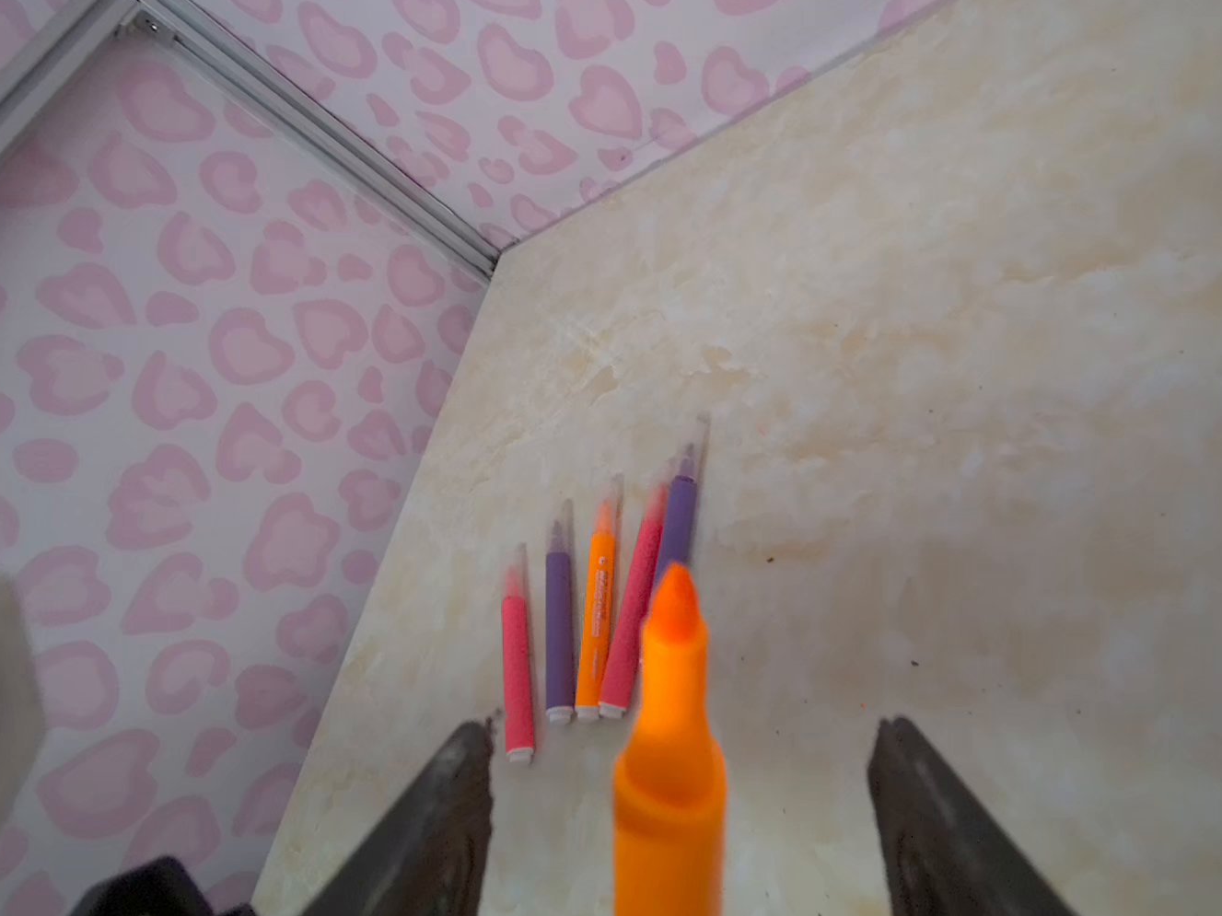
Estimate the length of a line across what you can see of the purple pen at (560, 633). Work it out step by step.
Real size ≈ 13.5 cm
Edges: (560, 510), (560, 723)
Apparent size = 723 - 510 = 213 px
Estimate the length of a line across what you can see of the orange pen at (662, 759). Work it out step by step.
Real size ≈ 1.4 cm
Edges: (618, 759), (723, 759)
Apparent size = 723 - 618 = 105 px
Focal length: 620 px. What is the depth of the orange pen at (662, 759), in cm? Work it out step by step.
Distance = focal length · real size / apparent size = 620 · 1.4 / 105 = 8.3 cm
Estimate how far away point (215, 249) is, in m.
0.60
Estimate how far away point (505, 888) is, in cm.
32.6
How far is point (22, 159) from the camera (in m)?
0.51
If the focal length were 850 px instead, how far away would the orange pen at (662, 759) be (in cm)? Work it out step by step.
Distance = focal length · real size / apparent size = 850 · 1.4 / 105 = 11.3 cm
